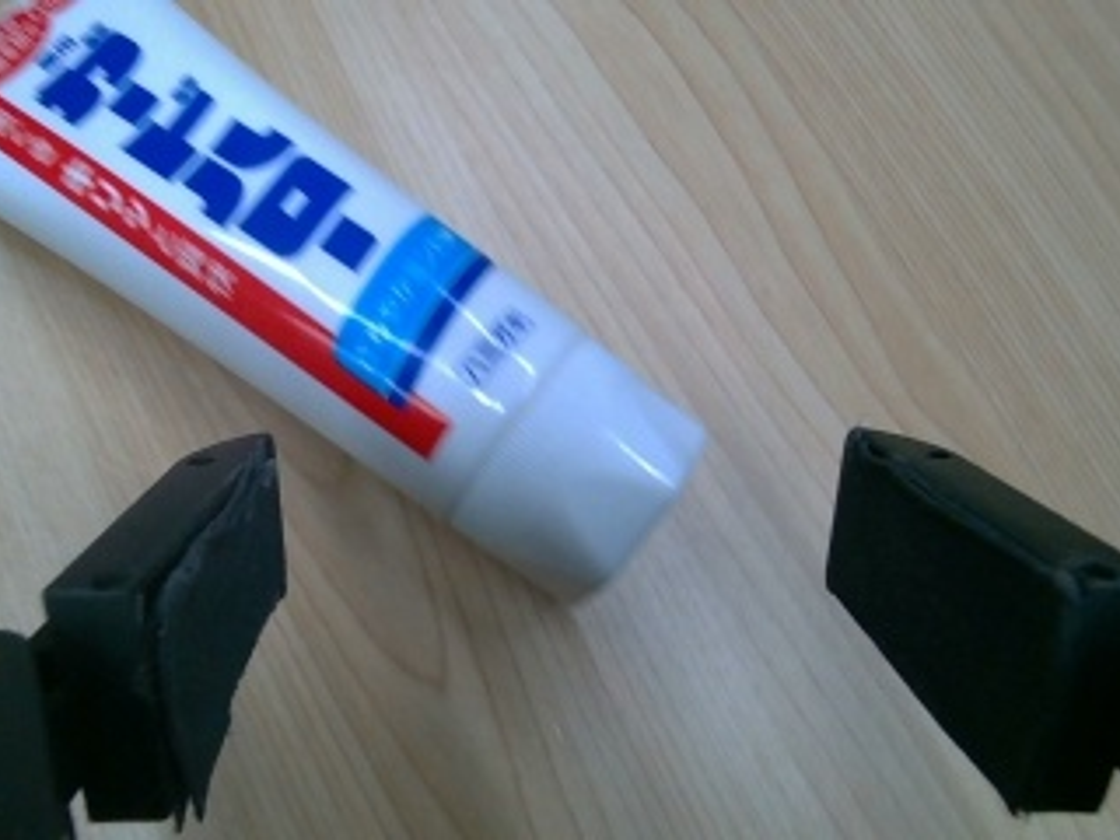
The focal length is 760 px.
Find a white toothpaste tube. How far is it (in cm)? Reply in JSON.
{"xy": [89, 117], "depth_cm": 12.5}
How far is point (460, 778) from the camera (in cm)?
13.2
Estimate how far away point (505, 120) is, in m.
0.173
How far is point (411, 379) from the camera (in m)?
0.112
